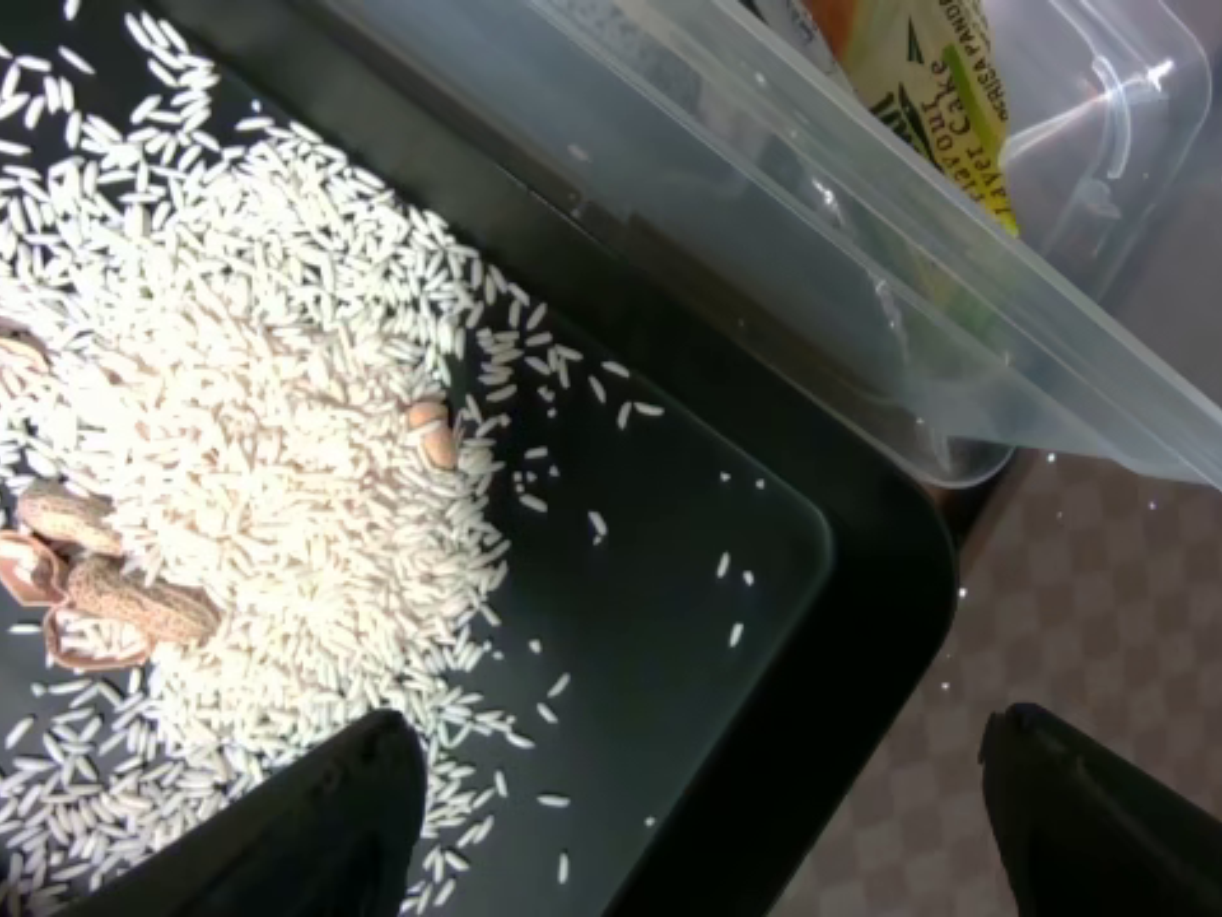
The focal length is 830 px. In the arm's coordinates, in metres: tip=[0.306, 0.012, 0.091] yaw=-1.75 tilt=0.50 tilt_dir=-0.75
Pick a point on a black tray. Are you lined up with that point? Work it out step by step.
Black tray: pixel (716, 737)
Spot straight below the gripper: (569, 587)
Offset right in the picture ≈ 0.036 m
Offset up in the picture ≈ -0.039 m
Picture right, in the arm's axes = (cos(yaw), sin(yaw)) = (cos(-1.75), sin(-1.75)) = (-0.178, -0.984)
Picture up, in the arm's axes = (-sin(yaw), cos(yaw)) = (0.984, -0.178)
Move = offset right · picture right + offset up · picture up = 0.036 · (-0.178, -0.984) + (-0.039) · (0.984, -0.178) = (-0.045, -0.028) m
New position = tip + move = (0.306, 0.012) + (-0.045, -0.028) = (0.261, -0.016) m
Distance to move = √((-0.045)² + (-0.028)²) = 0.053 m
Lined up (within 0.02 m)? 0.053 ≥ 0.02, so no
